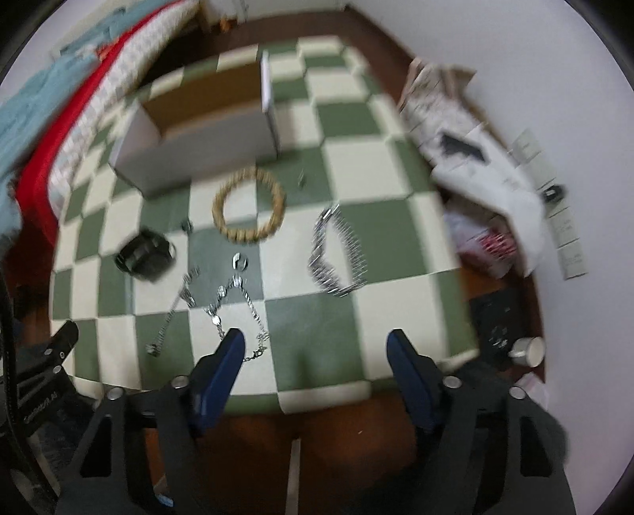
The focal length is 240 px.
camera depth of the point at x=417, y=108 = 54.0 cm.
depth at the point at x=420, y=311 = 19.6 cm.
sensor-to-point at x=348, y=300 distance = 20.1 cm.
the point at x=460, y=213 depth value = 57.3 cm.
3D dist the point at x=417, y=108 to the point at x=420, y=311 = 63.4 cm.
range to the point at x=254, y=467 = 51.8 cm.
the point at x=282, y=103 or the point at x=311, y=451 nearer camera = The point at x=282, y=103.
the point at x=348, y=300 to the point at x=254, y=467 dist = 66.4 cm.
